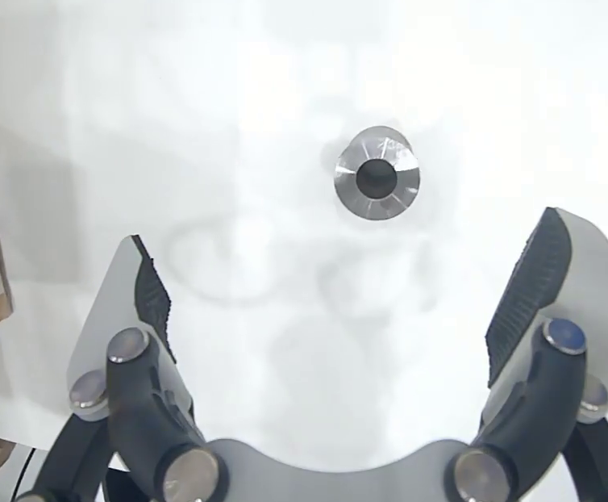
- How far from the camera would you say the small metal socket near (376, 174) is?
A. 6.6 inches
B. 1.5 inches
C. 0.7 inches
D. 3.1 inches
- A.
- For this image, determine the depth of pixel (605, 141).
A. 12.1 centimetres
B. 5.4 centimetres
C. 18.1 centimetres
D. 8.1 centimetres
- C.
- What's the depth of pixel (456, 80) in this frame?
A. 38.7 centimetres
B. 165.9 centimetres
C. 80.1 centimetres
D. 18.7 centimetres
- D.
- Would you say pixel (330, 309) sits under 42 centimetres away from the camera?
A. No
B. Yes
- B.
